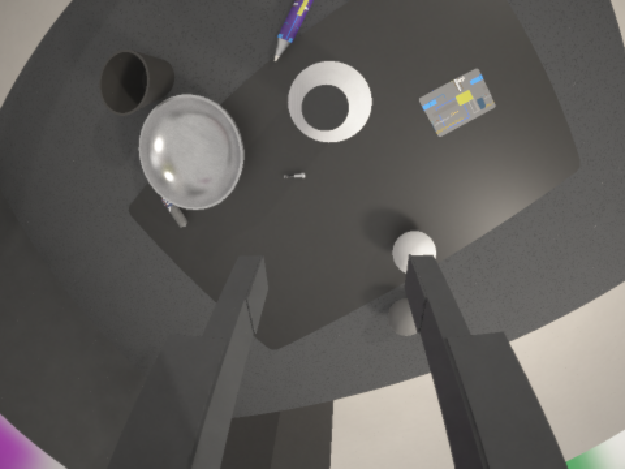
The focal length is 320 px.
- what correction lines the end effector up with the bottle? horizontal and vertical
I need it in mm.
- left: 4 mm, then up: 65 mm
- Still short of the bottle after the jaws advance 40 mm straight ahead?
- yes
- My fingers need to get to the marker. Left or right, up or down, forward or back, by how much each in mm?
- left: 47 mm, then up: 143 mm, then forward: 249 mm
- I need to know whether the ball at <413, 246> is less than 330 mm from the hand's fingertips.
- yes
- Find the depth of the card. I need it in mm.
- about 340 mm
